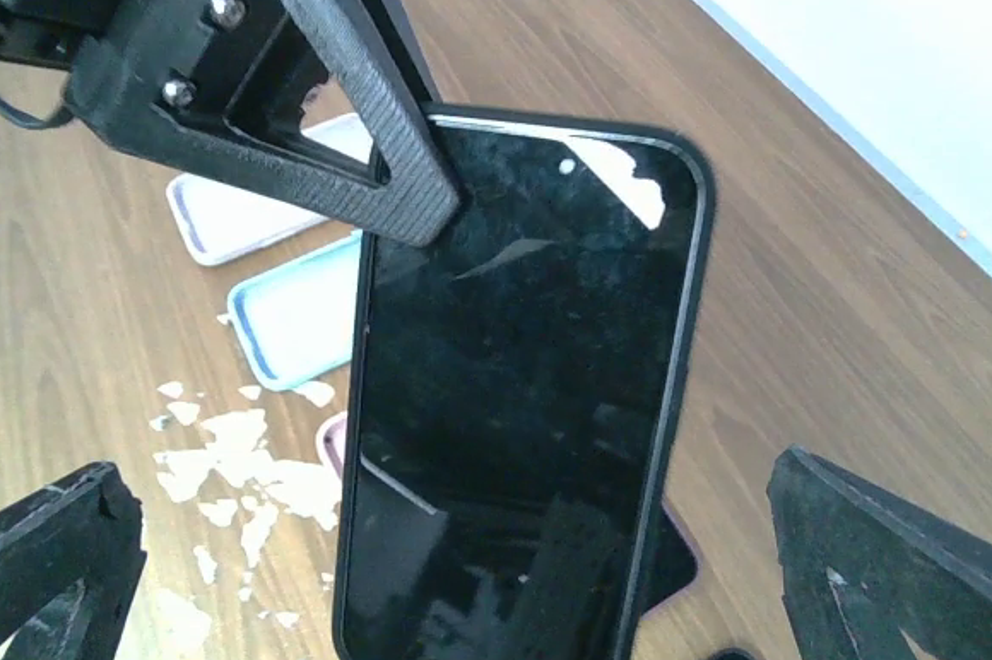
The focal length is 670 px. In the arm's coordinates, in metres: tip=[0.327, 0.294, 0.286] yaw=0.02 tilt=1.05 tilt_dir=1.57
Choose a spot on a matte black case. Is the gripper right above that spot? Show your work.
Matte black case: pixel (599, 129)
Spot straight below the gripper: (447, 581)
Error right in the image ≈ 0.029 m
Error up in the image ≈ 0.072 m
Image right, in the arm's axes = (cos(yaw), sin(yaw)) = (cos(0.02), sin(0.02)) = (1.000, 0.020)
Image up, in the arm's axes = (-sin(yaw), cos(yaw)) = (-0.020, 1.000)
Move = error right × image right + error up × image up = 0.029 × (1.000, 0.020) + 0.072 × (-0.020, 1.000) = (0.028, 0.073) m
Target = tip + move = (0.327, 0.294) + (0.028, 0.073) = (0.355, 0.367) m
Length of the move = √(0.028² + 0.073²) = 0.078 m
Lined up (within 0.02 m)? 0.078 ≥ 0.02, so no
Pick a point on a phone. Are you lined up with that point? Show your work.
Phone: pixel (524, 341)
Spot straight below the gripper: (447, 581)
Error right in the image ≈ 0.016 m
Error up in the image ≈ 0.042 m
Image right, in the arm's axes = (cos(yaw), sin(yaw)) = (cos(0.02), sin(0.02)) = (1.000, 0.020)
Image up, in the arm's axes = (-sin(yaw), cos(yaw)) = (-0.020, 1.000)
Move = error right × image right + error up × image up = 0.016 × (1.000, 0.020) + 0.042 × (-0.020, 1.000) = (0.015, 0.042) m
Target = tip + move = (0.327, 0.294) + (0.015, 0.042) = (0.342, 0.336) m
Length of the move = √(0.015² + 0.042²) = 0.045 m
Lined up (within 0.02 m)? 0.045 ≥ 0.02, so no
